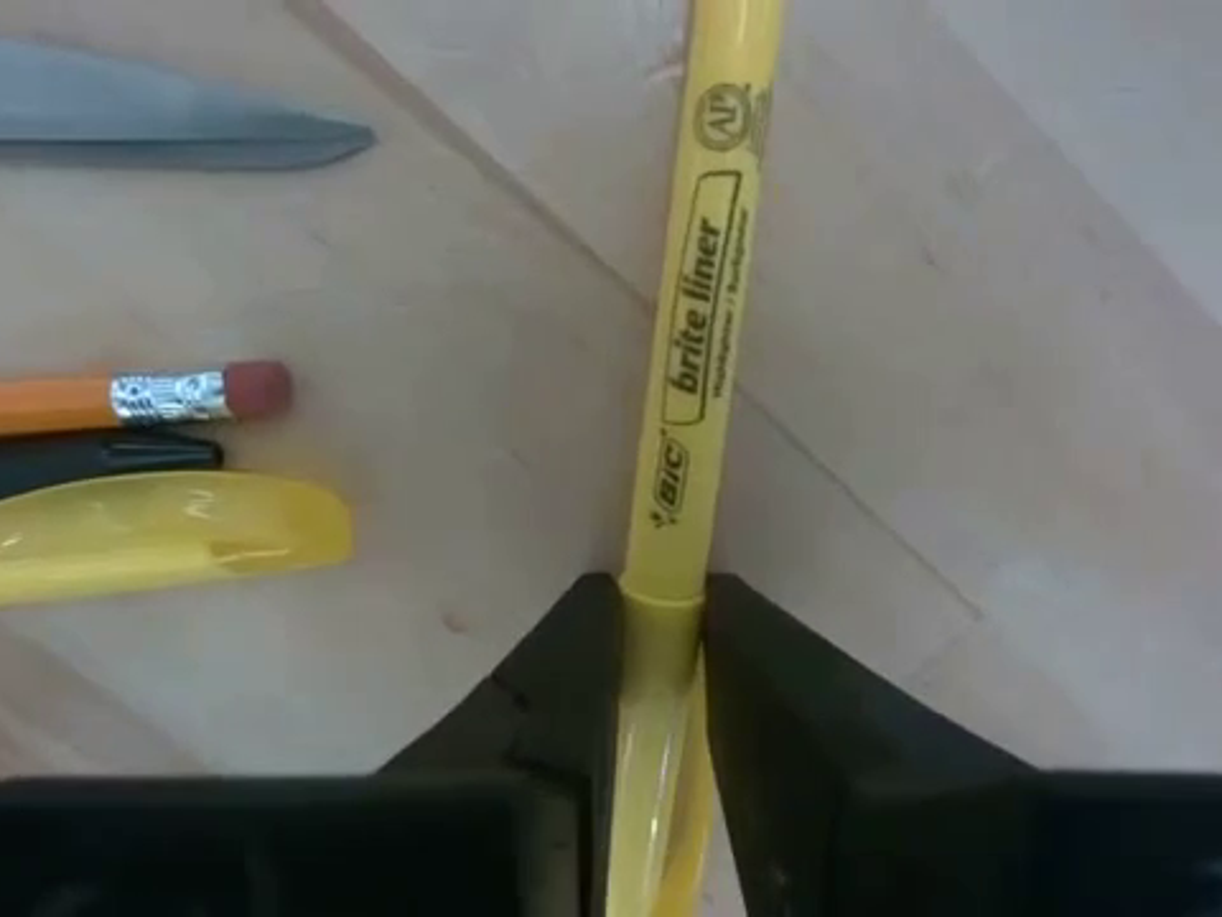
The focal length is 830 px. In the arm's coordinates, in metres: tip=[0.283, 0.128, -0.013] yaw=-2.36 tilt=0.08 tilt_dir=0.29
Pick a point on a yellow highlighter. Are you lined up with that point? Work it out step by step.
Yellow highlighter: at (703, 306)
Spot straight below the gripper: (652, 608)
Error right in the image ≈ 0.004 m
Error up in the image ≈ 0.040 m
Image right, in the arm's axes = (cos(yaw), sin(yaw)) = (cos(-2.36), sin(-2.36)) = (-0.710, -0.704)
Image up, in the arm's axes = (-sin(yaw), cos(yaw)) = (0.704, -0.710)
Move = error right × image right + error up × image up = 0.004 × (-0.710, -0.704) + 0.040 × (0.704, -0.710) = (0.025, -0.031) m
Goal = tip + move = (0.283, 0.128) + (0.025, -0.031) = (0.308, 0.097) m
Length of the move = √(0.025² + (-0.031)²) = 0.040 m
Lined up (within 0.02 m)? 0.040 ≥ 0.02, so no
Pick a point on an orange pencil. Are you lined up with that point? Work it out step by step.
Orange pencil: at (11, 403)
Spot straight below the gripper: (652, 608)
Error right in the image ≈ -0.079 m
Error up in the image ≈ 0.027 m
Image right, in the arm's axes = (cos(yaw), sin(yaw)) = (cos(-2.36), sin(-2.36)) = (-0.710, -0.704)
Image up, in the arm's axes = (-sin(yaw), cos(yaw)) = (0.704, -0.710)
Move = error right × image right + error up × image up = -0.079 × (-0.710, -0.704) + 0.027 × (0.704, -0.710) = (0.075, 0.036) m
Goal = tip + move = (0.283, 0.128) + (0.075, 0.036) = (0.358, 0.164) m
Length of the move = √(0.075² + 0.036²) = 0.083 m
Lined up (within 0.02 m)? 0.083 ≥ 0.02, so no
